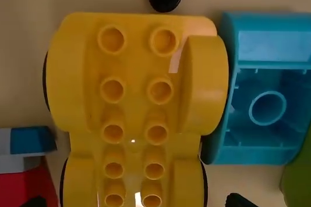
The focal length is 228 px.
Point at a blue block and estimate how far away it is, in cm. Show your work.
Pixel: (262, 153)
Opposite edges: (258, 165), (261, 13)
Span in the image = √((261 - 258)² + (165 - 13)²) = 152 px
Real span ≈ 6.0 cm
Distance from the camera = focal length · real span / span in the image = 228 · 6.0 / 152 = 9.0 cm
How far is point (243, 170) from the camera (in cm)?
12.0
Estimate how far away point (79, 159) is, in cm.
9.2
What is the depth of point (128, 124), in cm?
8.6
